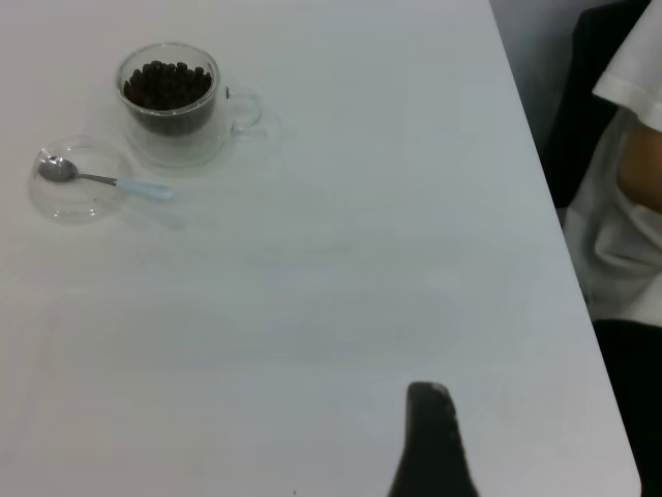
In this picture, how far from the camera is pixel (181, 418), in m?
Maybe 0.465 metres.
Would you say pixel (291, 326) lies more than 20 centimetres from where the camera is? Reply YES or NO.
YES
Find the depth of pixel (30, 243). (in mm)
Around 531 millimetres.
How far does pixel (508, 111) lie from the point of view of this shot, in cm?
Estimated at 64.4 centimetres.
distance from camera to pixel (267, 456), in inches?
It's about 17.9 inches away.
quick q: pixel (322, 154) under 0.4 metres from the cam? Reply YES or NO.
NO
